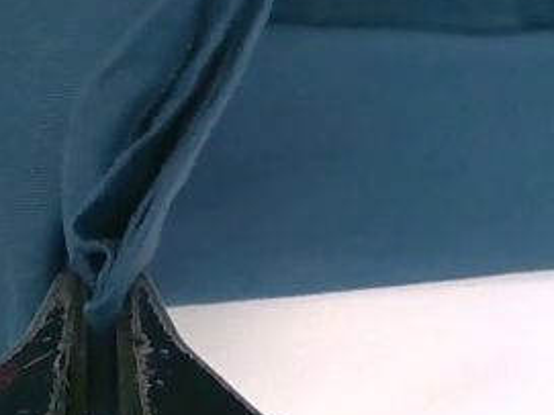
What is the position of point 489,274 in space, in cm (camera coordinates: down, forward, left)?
(2.3, 29.5, -7.2)

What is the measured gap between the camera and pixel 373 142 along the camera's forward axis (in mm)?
263

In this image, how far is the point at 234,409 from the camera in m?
0.088

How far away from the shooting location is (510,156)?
0.941 feet

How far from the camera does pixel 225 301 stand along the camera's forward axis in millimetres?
248

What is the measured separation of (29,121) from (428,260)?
0.534 ft

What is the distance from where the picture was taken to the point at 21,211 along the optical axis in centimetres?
15.2

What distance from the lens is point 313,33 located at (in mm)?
254

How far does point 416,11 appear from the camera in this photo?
27.5 centimetres

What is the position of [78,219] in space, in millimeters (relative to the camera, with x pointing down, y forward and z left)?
(2, 145, 37)

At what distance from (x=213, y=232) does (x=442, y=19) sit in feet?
0.361

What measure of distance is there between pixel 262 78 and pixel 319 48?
0.023m

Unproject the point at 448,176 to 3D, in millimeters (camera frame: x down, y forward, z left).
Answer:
(-10, 276, -55)

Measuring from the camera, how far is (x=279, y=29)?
24.9 cm

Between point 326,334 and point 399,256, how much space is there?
35 millimetres

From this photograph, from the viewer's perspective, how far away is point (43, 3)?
15.0 cm

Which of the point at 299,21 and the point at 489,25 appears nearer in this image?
the point at 299,21

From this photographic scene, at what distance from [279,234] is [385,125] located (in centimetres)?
5.1

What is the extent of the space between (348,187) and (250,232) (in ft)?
0.120
